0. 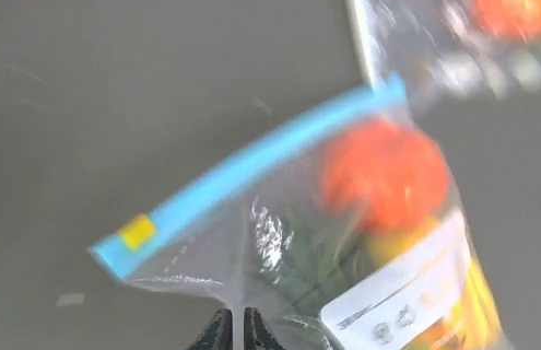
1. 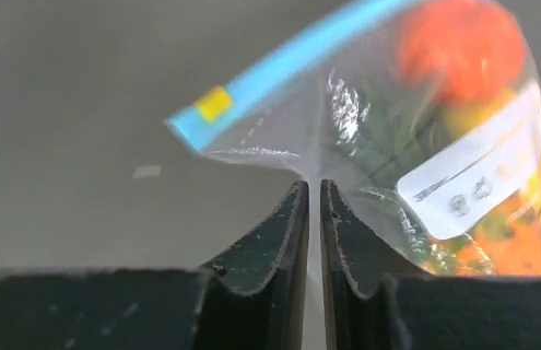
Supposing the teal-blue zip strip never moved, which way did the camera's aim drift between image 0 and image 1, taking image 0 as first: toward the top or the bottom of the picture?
the bottom
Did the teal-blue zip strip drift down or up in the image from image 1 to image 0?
down
